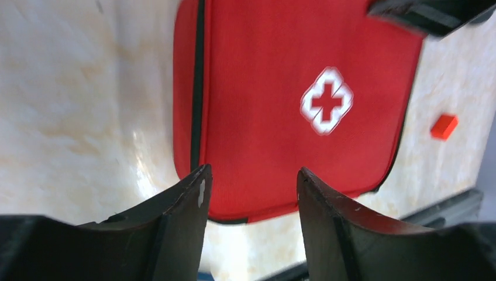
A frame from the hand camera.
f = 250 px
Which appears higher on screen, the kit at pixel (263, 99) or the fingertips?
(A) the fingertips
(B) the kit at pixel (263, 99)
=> B
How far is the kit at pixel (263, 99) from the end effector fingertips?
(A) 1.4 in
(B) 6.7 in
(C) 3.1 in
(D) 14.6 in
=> C
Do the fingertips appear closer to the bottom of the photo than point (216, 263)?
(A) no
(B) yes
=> A
